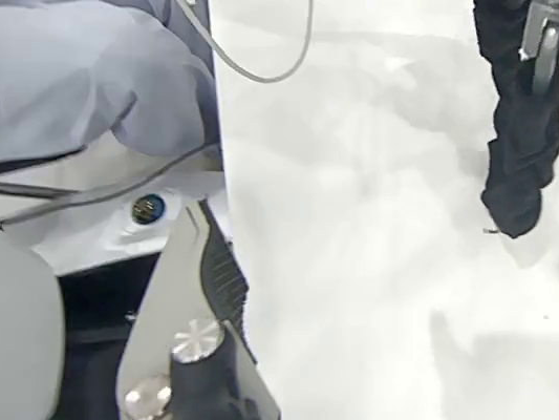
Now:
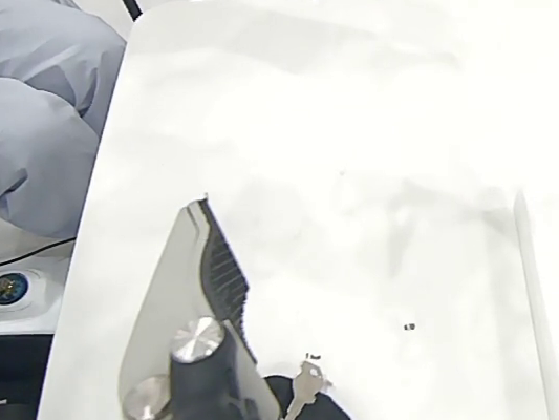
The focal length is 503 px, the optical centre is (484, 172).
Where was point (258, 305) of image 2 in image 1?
[421, 187]
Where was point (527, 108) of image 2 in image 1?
out of view
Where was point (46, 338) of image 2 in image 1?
hidden
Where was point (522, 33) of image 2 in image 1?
out of view
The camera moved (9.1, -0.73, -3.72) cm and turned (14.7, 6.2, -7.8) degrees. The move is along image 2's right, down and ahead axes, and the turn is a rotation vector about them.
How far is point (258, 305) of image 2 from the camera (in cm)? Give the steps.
Same point in image 1: (421, 187)
Lens distortion: small
With the camera's turn undone = (421, 187) rotated by (-14.7, -6.2, 7.8) degrees = (350, 308)
Disparity in x = 350 − 258 = 92 px
Pixels from centre = 350 − 484 = -134 px
Depth = (focal length × move right − pixels from centre × move ahead) / disparity = (503 × 9.1 − (-134) × (-3.72)) / 92 = (4577.3 − 498.48) / 92 = 4078.82 / 92 = 44.3 cm
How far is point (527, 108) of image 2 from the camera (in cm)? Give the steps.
Same point in image 1: out of view, so can't triangulate
Estimated depth ≈ 59.4 cm
